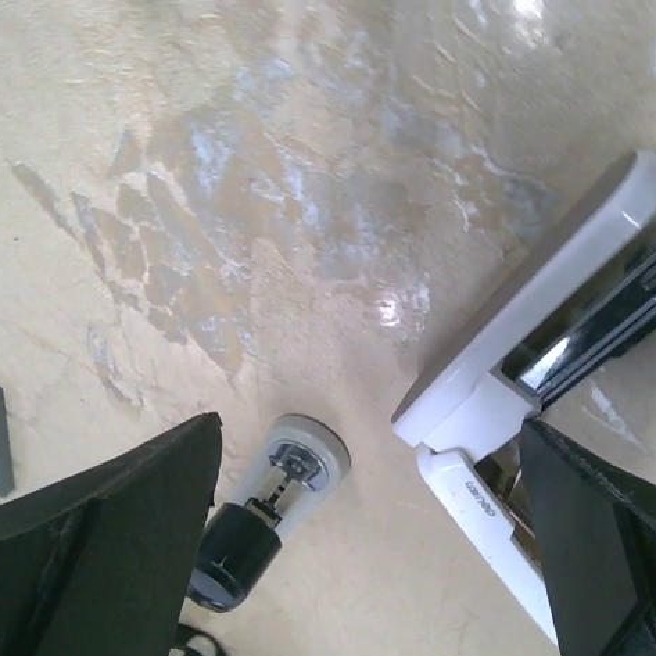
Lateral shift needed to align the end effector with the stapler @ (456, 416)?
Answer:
Right: 24 millimeters.
